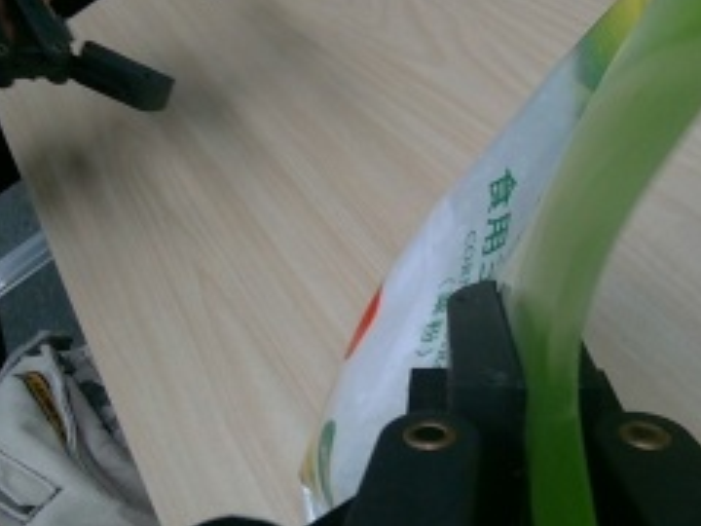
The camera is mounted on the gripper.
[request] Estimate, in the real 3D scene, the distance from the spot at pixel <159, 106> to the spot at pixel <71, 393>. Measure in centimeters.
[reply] ~15.4 centimeters
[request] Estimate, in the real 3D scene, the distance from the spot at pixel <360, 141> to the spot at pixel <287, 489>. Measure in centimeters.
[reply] ~18.1 centimeters
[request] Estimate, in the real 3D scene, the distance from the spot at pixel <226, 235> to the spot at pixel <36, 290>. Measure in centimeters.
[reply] ~120.4 centimeters
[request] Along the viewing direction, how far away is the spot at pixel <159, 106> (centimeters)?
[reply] Approximately 32.7 centimeters.
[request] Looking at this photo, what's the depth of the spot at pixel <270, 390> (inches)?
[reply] Estimated at 11.3 inches.
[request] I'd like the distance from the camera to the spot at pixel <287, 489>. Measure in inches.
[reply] 10.2 inches or so.
